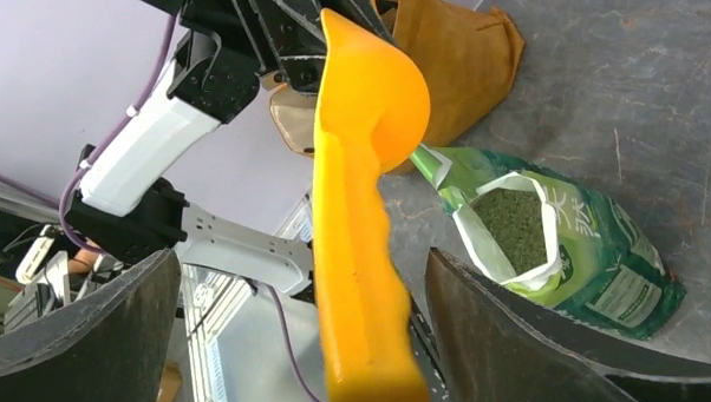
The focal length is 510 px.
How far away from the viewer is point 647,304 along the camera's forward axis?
0.475 m

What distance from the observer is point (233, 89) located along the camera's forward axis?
40.5 centimetres

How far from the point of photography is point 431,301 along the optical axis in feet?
0.473

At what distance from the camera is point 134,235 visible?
1.726 feet

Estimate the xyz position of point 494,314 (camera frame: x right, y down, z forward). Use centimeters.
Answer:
(2.6, 2.1, 9.8)

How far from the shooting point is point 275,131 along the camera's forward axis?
93.8cm

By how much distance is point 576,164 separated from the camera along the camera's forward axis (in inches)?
24.42

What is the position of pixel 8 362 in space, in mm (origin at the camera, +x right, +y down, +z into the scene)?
(-49, 23, 67)

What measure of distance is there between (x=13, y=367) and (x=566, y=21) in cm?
75.8

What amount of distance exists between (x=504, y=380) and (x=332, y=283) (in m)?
0.047

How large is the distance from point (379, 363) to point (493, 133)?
2.180 feet

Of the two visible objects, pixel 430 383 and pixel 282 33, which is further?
pixel 430 383

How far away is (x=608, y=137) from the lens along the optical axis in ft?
1.975

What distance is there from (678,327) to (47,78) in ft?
2.810

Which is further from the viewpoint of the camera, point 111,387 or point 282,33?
point 282,33

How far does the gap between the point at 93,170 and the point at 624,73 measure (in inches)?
23.38

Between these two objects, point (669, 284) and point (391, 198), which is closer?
point (669, 284)

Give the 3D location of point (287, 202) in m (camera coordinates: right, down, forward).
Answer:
(-0.144, 0.002, 1.053)

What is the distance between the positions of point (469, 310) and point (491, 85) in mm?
636

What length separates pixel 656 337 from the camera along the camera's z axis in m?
0.500

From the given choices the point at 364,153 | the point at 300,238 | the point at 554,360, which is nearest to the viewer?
the point at 554,360

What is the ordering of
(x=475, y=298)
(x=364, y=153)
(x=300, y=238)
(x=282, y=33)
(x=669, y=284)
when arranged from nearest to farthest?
1. (x=475, y=298)
2. (x=364, y=153)
3. (x=282, y=33)
4. (x=669, y=284)
5. (x=300, y=238)

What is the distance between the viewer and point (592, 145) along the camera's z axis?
2.010ft
